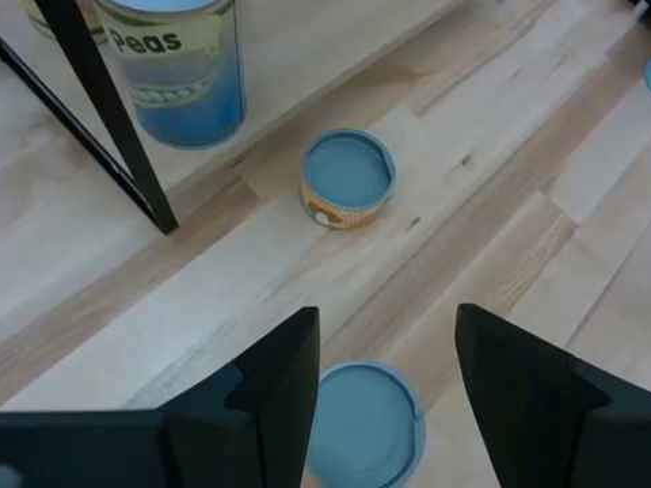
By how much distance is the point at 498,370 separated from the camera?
0.265ft

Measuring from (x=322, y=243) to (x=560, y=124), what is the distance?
0.254 m

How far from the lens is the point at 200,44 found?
0.205m

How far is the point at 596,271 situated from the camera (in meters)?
0.333

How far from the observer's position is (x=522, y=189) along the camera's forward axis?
1.161ft

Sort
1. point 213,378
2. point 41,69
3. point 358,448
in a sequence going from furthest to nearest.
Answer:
point 41,69, point 358,448, point 213,378

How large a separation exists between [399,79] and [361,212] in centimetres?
15.7

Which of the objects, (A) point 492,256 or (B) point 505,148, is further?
(B) point 505,148

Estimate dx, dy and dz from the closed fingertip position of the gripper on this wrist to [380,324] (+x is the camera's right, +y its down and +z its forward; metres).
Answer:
(0.022, 0.034, 0.186)

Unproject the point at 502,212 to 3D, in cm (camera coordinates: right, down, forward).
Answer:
(14.1, -2.5, 34.3)

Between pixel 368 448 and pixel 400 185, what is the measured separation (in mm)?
196

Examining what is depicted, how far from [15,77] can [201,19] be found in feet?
0.724

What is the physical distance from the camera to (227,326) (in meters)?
0.281

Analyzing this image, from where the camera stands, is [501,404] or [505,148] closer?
[501,404]

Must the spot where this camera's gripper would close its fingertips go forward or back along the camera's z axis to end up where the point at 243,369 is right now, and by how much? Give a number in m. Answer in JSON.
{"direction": "back", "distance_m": 0.037}

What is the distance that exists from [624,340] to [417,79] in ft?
0.884

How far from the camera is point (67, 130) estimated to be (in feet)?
1.051

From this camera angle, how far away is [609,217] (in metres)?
0.355

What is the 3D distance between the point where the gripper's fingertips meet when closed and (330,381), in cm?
12.5

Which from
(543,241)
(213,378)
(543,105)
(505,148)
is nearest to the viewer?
(213,378)

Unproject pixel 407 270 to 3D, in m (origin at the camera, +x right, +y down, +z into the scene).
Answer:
(0.059, 0.019, 0.312)

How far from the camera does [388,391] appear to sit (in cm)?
22.4

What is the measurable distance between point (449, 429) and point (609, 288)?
0.571 feet

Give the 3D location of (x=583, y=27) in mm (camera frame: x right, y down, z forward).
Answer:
(271, -227, 446)

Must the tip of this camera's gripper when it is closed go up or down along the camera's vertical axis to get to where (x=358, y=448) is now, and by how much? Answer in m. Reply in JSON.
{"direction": "down", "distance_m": 0.081}

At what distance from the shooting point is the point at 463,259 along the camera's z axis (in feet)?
1.056

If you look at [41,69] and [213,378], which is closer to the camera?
[213,378]
